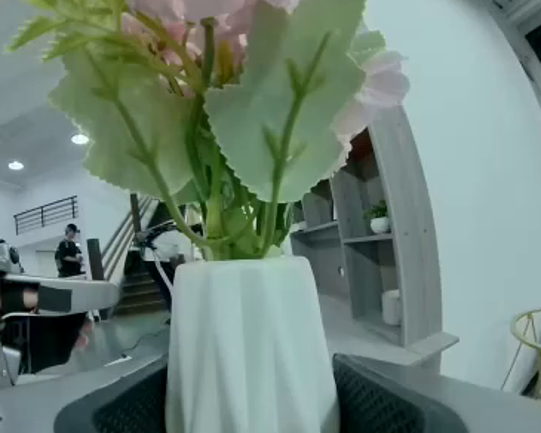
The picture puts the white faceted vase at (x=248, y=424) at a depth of 0.050 m.
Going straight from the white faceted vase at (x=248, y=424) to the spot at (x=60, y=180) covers 5.105 m.
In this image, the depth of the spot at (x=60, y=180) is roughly 3.233 m.
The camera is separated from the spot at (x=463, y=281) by 0.508 m.
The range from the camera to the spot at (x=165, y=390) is 0.059 m.
